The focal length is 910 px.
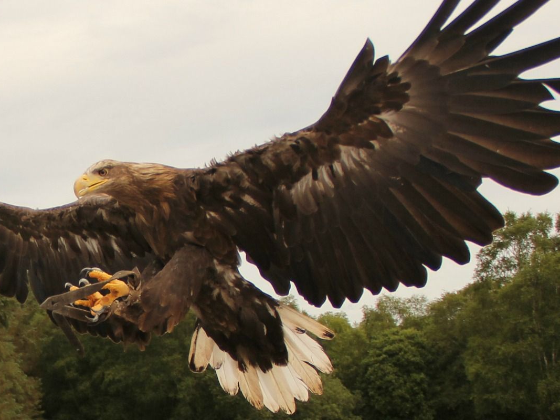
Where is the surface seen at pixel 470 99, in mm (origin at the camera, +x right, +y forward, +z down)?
(740, 3536, -429)

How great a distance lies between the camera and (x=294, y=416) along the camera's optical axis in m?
25.8

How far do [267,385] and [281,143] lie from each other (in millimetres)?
1550

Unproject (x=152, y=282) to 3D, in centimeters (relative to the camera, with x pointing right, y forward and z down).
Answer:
(-55, 391, 31)

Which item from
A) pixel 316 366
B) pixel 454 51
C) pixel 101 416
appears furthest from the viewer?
pixel 101 416

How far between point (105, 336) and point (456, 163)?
6.79 ft

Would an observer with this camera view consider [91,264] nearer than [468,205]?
No

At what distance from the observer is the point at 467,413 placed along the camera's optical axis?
3388 centimetres

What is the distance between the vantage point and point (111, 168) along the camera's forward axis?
4084mm

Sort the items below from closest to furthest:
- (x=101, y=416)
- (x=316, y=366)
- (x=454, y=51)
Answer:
(x=454, y=51)
(x=316, y=366)
(x=101, y=416)

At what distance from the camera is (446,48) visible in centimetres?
347

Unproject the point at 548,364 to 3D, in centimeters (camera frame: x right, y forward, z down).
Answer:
(823, 2798, 473)

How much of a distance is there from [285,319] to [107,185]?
1.23 m

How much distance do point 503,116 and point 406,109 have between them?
374mm

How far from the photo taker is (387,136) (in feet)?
12.1

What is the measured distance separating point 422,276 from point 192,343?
5.20ft

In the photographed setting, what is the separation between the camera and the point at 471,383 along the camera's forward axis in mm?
32819

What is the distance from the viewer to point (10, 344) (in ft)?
67.4

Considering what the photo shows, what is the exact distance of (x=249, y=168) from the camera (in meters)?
3.86

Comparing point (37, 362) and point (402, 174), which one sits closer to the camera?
point (402, 174)

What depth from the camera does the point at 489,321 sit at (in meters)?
29.3

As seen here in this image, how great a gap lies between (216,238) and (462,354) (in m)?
29.2

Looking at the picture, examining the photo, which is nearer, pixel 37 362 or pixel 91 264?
pixel 91 264
